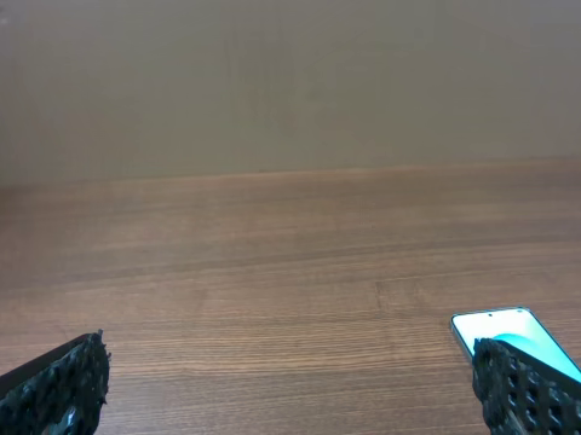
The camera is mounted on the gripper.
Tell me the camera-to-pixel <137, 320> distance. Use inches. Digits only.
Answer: 14.0
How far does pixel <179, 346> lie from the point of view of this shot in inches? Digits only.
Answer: 12.9
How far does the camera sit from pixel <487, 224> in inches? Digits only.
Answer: 18.2
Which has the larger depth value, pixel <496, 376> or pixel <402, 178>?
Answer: pixel <402, 178>
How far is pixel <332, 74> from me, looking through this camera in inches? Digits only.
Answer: 21.9
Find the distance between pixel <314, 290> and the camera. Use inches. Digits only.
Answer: 14.8
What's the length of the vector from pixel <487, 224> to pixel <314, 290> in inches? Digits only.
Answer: 9.3
